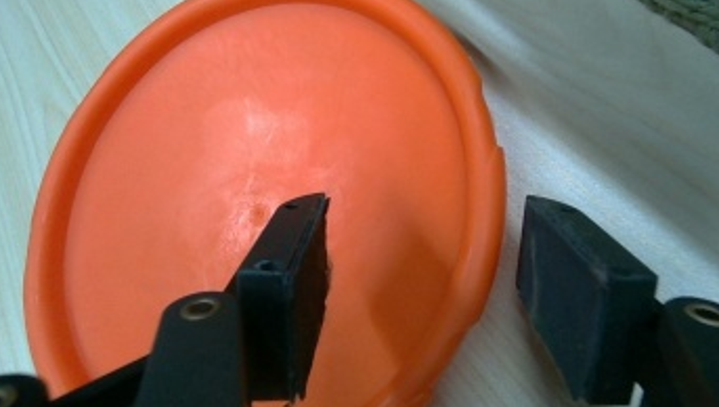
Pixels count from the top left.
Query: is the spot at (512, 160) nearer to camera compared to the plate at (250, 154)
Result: yep
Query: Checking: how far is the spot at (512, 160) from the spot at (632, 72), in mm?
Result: I get 39 mm.
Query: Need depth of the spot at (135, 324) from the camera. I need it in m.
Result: I'd say 0.139 m.
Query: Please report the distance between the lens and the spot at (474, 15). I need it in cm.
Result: Approximately 13.9 cm.
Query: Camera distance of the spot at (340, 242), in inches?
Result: Close to 5.0 in.
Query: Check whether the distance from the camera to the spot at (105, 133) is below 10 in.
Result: yep
